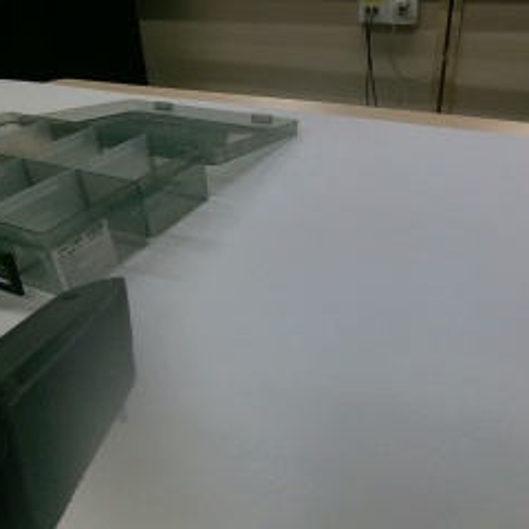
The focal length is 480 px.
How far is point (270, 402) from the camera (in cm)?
18.9
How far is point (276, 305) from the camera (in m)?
0.237
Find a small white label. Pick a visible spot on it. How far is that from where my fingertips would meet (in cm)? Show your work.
Where the fingertips would meet: at (349, 292), depth ≈ 11.2 cm
Small white label: at (84, 258), depth ≈ 24.2 cm
Ahead = object depth - fingertip depth = 24.2 - 11.2 = 13.0 cm
Right of the fingertips ≈ -12.4 cm
Down from the fingertips ≈ -0.9 cm
Total distance = √(ahead² + right² + down²) = √(13.0² + (-12.4)² + (-0.9)²) = 18.0 cm
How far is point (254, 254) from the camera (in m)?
0.275
